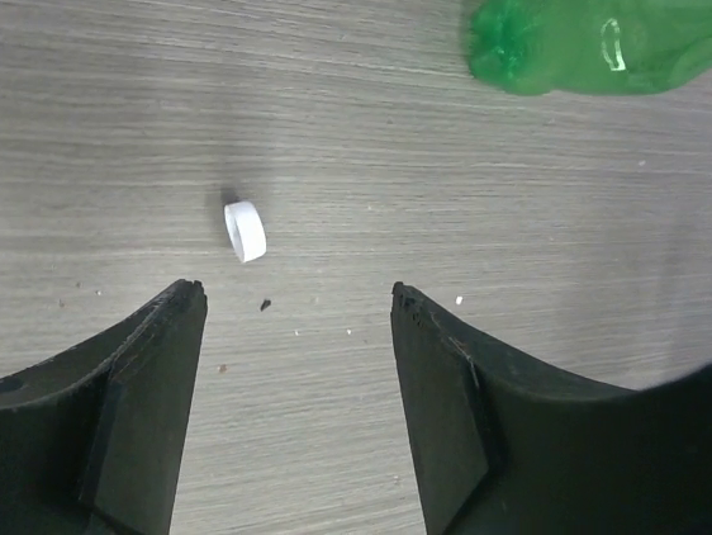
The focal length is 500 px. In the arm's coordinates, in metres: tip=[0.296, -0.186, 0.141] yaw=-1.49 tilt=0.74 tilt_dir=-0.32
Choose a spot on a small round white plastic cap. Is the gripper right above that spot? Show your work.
Small round white plastic cap: at (246, 231)
Going straight down, the gripper lands at: (221, 223)
Error right in the image ≈ 0.009 m
Error up in the image ≈ -0.002 m
Image right, in the arm's axes = (cos(yaw), sin(yaw)) = (cos(-1.49), sin(-1.49)) = (0.081, -0.997)
Image up, in the arm's axes = (-sin(yaw), cos(yaw)) = (0.997, 0.081)
Move = error right · image right + error up · image up = 0.009 · (0.081, -0.997) + (-0.002) · (0.997, 0.081) = (-0.001, -0.009) m
New position = tip + move = (0.296, -0.186) + (-0.001, -0.009) = (0.295, -0.195) m
Length of the move = √((-0.001)² + (-0.009)²) = 0.009 m
Lined up (within 0.02 m)? 0.009 < 0.02, so yes
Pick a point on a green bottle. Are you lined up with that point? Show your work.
Green bottle: at (620, 24)
Going straight down, the gripper lands at: (221, 223)
Error right in the image ≈ 0.144 m
Error up in the image ≈ 0.090 m
Image right, in the arm's axes = (cos(yaw), sin(yaw)) = (cos(-1.49), sin(-1.49)) = (0.081, -0.997)
Image up, in the arm's axes = (-sin(yaw), cos(yaw)) = (0.997, 0.081)
Move = error right · image right + error up · image up = 0.144 · (0.081, -0.997) + 0.090 · (0.997, 0.081) = (0.101, -0.136) m
New position = tip + move = (0.296, -0.186) + (0.101, -0.136) = (0.397, -0.322) m
Length of the move = √(0.101² + (-0.136)²) = 0.169 m
Lined up (within 0.02 m)? 0.169 ≥ 0.02, so no
